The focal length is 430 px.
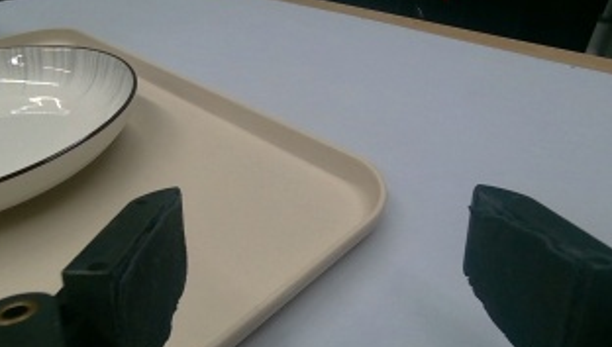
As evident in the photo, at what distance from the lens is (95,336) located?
6.2cm

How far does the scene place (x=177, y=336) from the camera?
141 mm

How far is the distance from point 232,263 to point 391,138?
12.7 cm

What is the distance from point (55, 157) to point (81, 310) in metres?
0.14

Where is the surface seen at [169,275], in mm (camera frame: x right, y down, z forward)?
(-27, 20, 81)

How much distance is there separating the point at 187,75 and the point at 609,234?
0.28m

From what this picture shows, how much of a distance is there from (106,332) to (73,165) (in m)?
0.15

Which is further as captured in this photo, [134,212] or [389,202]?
[389,202]

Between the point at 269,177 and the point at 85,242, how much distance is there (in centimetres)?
8.9

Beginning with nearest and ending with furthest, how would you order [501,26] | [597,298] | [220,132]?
[597,298]
[220,132]
[501,26]

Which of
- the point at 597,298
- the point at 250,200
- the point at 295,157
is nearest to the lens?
the point at 597,298

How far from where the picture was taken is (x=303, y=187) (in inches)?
8.23

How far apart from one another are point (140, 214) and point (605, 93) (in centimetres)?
32.8

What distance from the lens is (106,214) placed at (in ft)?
0.63

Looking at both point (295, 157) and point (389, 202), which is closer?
point (389, 202)

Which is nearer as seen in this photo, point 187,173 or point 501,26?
point 187,173

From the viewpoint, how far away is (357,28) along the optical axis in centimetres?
41.6

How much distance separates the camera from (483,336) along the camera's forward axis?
5.75 inches

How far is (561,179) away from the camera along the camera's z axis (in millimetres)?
219

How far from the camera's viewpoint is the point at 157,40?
39.0 cm

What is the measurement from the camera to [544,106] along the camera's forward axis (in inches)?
11.15

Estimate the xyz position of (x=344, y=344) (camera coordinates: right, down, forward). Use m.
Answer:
(0.013, 0.058, 0.143)

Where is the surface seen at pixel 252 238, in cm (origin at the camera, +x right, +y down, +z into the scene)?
(-2.3, 2.8, 18.1)
